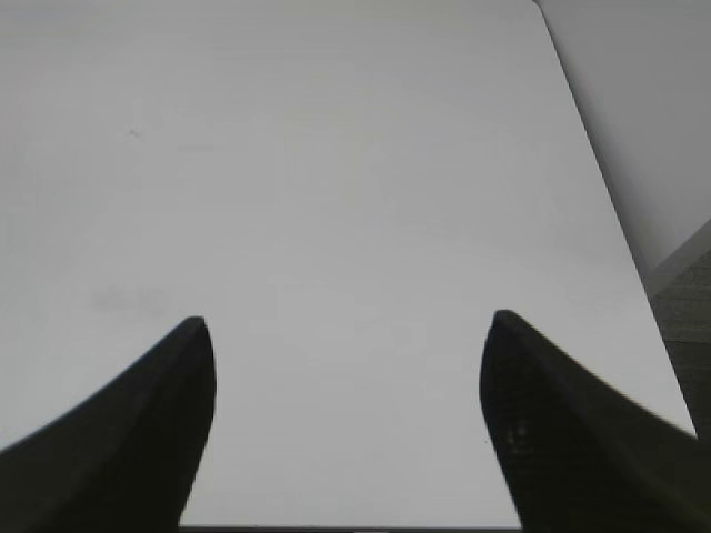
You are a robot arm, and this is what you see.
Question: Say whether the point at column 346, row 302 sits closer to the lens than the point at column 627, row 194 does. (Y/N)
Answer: Y

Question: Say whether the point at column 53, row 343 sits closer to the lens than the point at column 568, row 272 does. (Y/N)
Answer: Y

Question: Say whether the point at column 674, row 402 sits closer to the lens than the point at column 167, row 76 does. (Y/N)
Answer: Y

